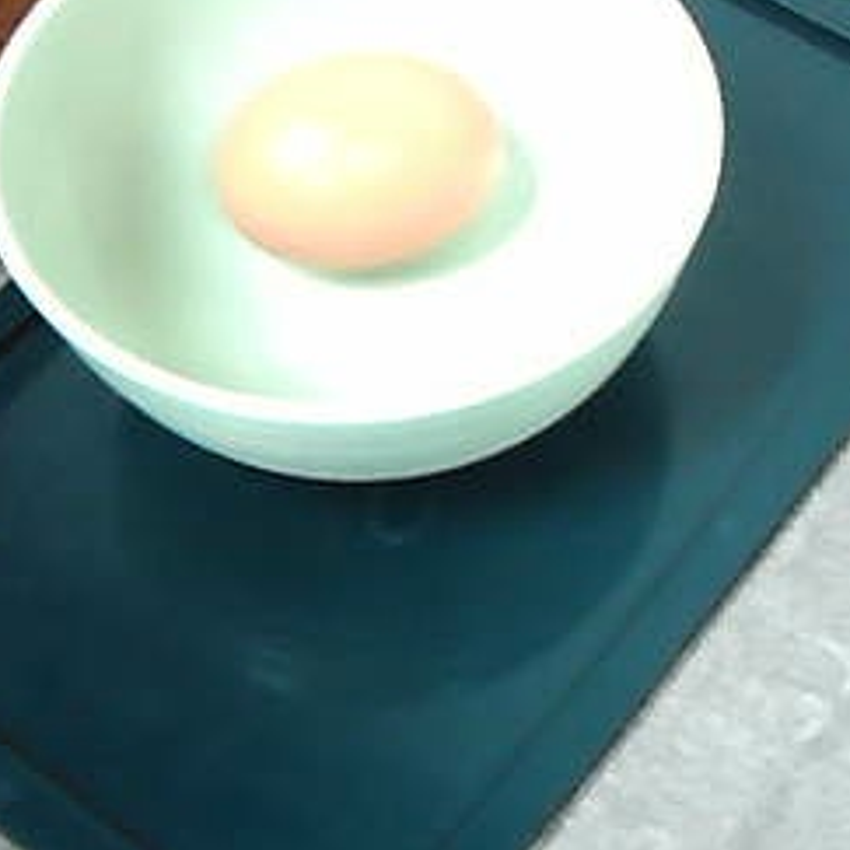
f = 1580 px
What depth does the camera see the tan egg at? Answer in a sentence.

The estimated depth of the tan egg from the camera is 31.0 cm.

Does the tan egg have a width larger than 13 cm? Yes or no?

no

